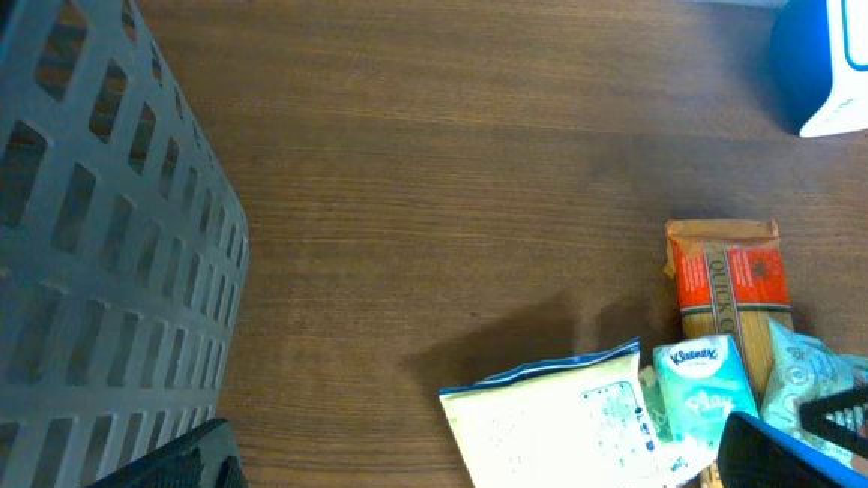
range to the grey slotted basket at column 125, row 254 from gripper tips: 6.8 inches
